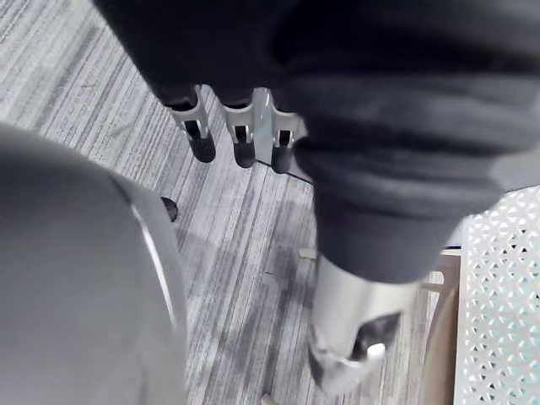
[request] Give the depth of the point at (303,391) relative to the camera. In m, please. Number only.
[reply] 0.606
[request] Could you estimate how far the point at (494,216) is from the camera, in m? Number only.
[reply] 0.278
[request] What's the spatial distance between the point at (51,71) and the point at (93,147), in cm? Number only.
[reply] 16.1
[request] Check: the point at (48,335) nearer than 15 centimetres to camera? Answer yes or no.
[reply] Yes.
